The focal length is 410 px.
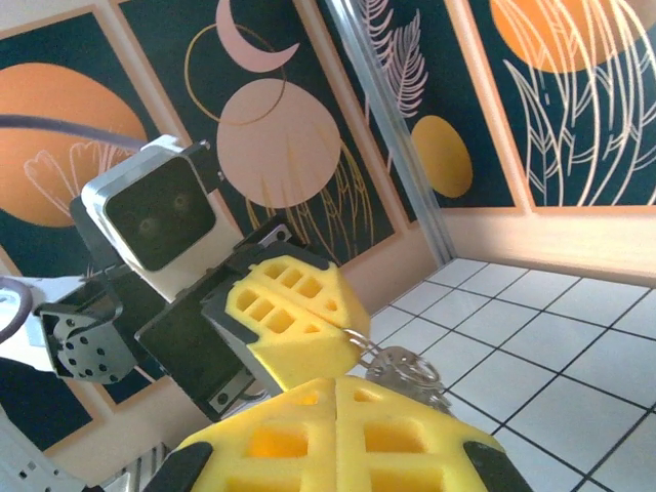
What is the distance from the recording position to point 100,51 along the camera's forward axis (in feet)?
2.224

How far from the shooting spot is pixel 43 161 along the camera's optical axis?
0.660m

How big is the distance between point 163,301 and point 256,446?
0.818 feet

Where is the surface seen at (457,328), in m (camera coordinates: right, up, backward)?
(0.216, -0.130, -0.673)

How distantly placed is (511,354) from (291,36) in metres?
0.701

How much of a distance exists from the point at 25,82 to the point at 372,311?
765 mm

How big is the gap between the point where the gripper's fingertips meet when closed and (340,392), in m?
0.013

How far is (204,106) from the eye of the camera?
29.57 inches

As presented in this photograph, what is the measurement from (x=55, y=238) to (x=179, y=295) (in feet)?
2.018

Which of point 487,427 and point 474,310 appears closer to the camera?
point 487,427

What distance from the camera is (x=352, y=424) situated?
68 millimetres

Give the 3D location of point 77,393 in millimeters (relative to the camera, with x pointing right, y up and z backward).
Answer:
(-441, -252, -706)

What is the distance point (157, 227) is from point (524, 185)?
663 millimetres

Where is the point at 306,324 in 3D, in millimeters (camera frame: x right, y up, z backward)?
(-8, -28, -153)

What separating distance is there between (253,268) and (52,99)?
0.678m

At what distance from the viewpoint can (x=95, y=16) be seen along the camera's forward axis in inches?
26.42

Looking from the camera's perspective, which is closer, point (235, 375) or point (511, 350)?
point (235, 375)

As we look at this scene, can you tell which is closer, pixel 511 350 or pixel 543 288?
pixel 511 350

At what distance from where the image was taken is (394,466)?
0.058 meters

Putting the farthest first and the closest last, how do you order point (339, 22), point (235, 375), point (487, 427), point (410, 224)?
point (410, 224) > point (339, 22) > point (487, 427) > point (235, 375)

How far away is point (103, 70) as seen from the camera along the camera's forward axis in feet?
2.237

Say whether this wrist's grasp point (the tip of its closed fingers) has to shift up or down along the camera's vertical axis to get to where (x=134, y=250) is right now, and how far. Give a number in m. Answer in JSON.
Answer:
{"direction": "up", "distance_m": 0.034}

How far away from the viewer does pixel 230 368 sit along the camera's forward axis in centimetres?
20.5

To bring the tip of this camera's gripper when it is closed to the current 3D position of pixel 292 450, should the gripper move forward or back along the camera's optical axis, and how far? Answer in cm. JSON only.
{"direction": "back", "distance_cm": 2.1}

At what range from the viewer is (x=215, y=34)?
2.450 ft

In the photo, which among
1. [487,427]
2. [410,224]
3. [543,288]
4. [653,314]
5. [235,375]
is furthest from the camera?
[410,224]

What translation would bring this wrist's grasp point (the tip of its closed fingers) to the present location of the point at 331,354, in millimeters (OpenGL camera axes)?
(-1, -4, -56)
